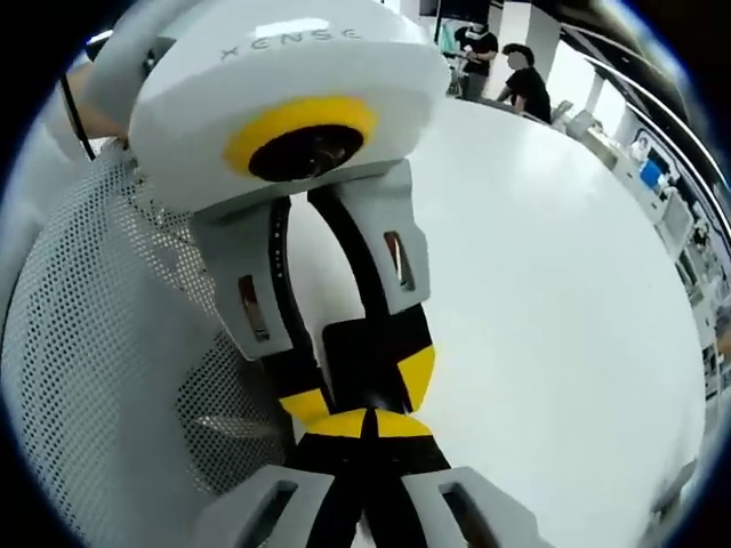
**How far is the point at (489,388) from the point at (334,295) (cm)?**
~13.2 cm

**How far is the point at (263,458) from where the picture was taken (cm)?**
~12.8 cm

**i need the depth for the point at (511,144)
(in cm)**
~36.1 cm

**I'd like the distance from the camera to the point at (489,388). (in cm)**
~14.5 cm

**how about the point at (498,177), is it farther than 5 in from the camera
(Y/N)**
Y

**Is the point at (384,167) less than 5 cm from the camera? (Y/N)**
N

